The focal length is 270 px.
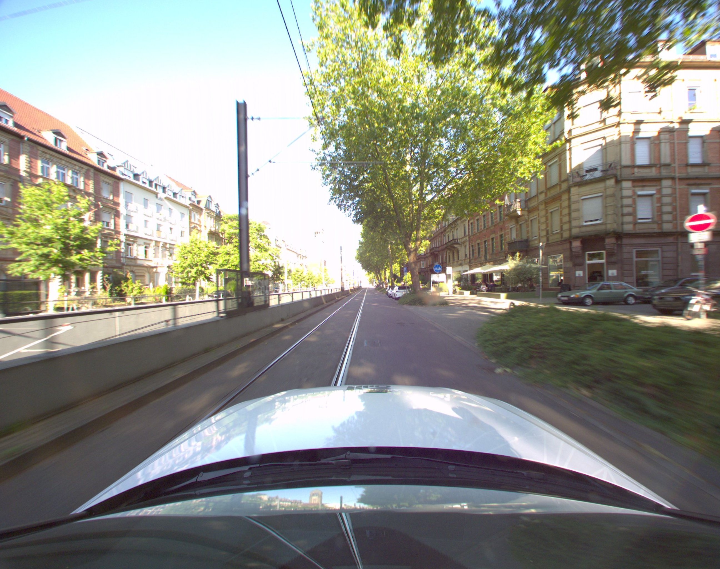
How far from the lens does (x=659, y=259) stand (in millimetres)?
19006

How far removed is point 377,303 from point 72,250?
74.8 ft

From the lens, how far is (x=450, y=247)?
167 feet

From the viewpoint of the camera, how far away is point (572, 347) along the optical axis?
4074 millimetres

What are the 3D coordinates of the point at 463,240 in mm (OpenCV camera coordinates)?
(16287, -6912, 44753)

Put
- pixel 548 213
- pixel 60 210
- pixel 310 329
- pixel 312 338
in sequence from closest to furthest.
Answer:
pixel 312 338 < pixel 310 329 < pixel 60 210 < pixel 548 213

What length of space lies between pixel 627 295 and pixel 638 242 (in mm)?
7088

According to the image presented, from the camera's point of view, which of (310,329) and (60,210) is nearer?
(310,329)

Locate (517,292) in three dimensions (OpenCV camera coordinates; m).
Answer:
(11.55, 0.71, 20.35)

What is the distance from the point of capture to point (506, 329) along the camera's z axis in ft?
18.9

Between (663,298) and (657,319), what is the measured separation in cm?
948

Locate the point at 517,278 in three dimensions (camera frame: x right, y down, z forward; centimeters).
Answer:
(1181, -35, 2089)

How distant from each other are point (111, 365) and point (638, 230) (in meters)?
27.9

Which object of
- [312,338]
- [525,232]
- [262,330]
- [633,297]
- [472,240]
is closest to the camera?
[312,338]

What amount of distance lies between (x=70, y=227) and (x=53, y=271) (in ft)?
10.0

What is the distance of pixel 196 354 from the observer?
5.48 meters

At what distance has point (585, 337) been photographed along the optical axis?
4295mm

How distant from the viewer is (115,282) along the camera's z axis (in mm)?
30845

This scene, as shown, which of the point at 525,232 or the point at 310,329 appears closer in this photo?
the point at 310,329

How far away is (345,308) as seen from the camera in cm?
1745

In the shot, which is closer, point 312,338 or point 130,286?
point 312,338

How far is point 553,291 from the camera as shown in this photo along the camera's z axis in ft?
66.6

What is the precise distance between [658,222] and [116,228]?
2068 inches
